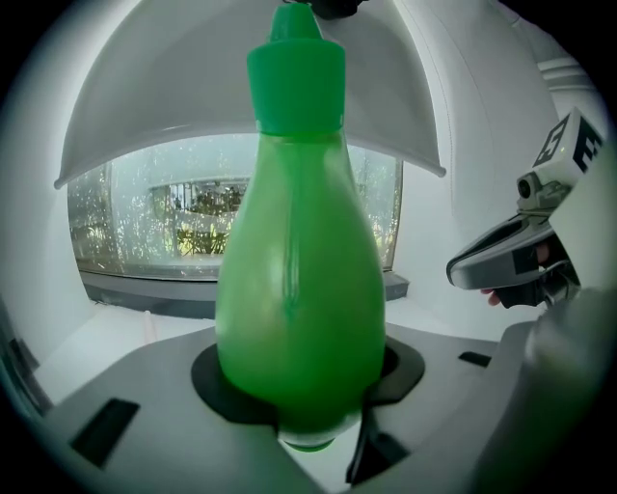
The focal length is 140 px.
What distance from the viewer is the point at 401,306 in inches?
11.88

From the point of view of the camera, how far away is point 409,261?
1.103ft

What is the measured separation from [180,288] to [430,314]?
573 millimetres

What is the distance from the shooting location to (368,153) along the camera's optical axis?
1.142 feet

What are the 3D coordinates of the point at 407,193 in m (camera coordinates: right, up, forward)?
(0.260, 0.139, 0.332)

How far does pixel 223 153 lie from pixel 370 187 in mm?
422

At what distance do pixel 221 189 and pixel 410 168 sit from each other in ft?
1.694

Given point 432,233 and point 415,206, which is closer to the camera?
point 432,233

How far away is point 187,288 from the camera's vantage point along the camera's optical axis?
0.262m

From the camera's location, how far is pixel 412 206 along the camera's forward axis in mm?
322

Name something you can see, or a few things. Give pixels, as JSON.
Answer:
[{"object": "green cleaner bottle", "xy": [298, 289]}]

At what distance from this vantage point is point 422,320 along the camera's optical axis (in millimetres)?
248

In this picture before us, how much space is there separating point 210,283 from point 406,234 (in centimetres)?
50.3

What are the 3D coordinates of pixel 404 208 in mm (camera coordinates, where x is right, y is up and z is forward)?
(257, 99, 346)

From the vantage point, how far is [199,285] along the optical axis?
282 millimetres

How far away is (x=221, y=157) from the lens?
0.336 m

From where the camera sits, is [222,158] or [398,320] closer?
[398,320]

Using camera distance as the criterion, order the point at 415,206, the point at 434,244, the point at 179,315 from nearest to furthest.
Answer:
the point at 179,315
the point at 434,244
the point at 415,206
